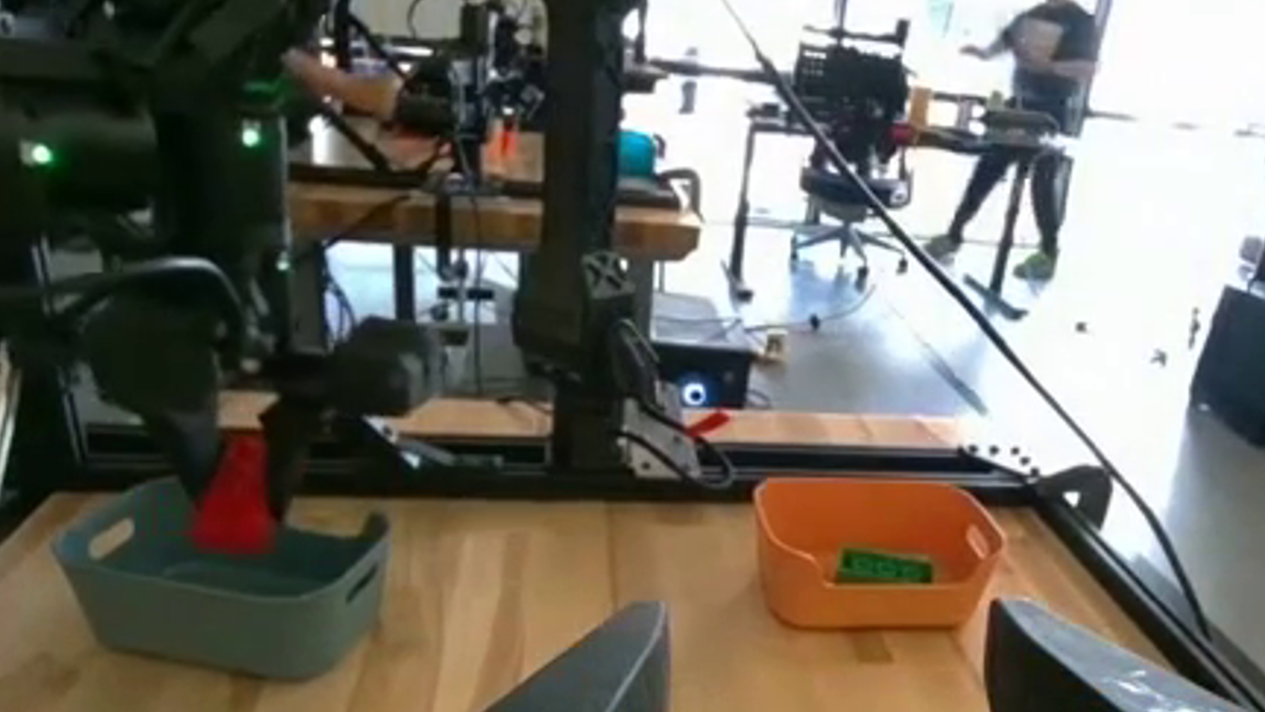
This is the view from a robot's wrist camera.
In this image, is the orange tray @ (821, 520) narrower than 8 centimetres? Nope.
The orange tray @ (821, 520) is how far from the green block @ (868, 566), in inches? Approximately 1.9 inches.
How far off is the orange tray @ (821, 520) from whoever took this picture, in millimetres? Approximately 655 millimetres.
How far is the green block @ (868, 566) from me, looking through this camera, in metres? Approximately 0.630 metres.
